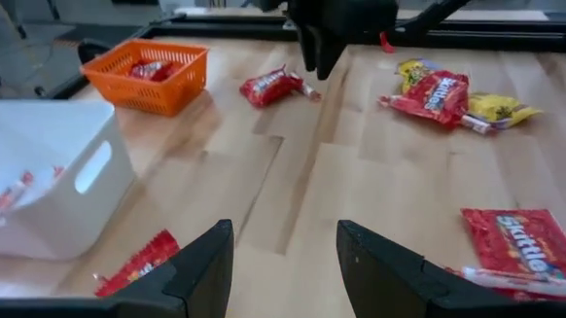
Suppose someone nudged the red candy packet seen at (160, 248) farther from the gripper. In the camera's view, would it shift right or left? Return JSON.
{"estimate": "left"}
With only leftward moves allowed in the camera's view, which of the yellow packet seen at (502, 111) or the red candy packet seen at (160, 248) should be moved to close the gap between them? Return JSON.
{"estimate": "the yellow packet"}
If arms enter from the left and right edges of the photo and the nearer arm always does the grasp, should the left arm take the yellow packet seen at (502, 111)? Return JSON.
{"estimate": "no"}
